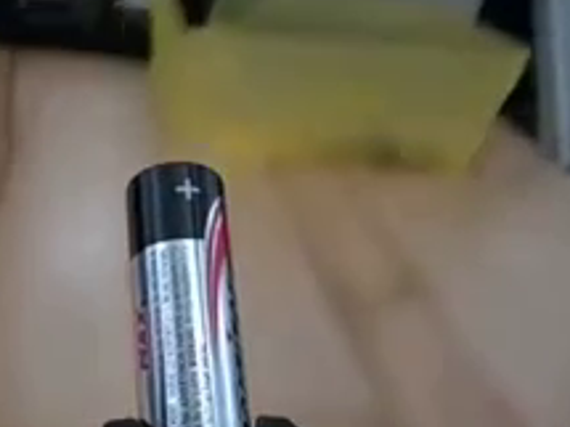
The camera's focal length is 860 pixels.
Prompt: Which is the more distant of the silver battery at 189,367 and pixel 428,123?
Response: pixel 428,123

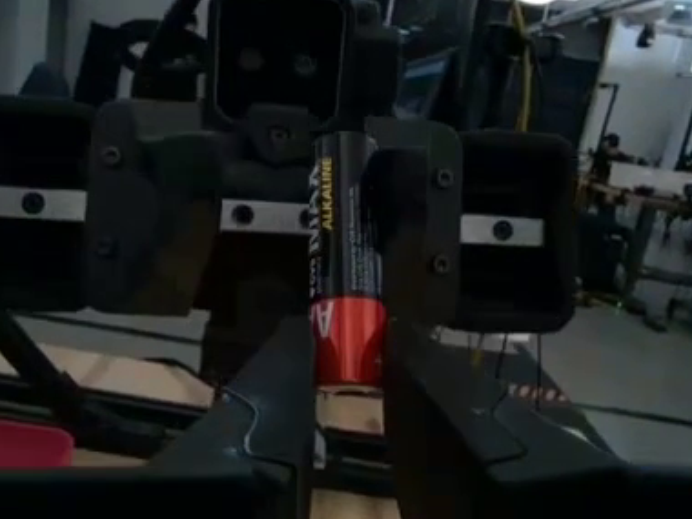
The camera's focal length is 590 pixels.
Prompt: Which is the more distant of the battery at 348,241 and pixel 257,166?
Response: pixel 257,166

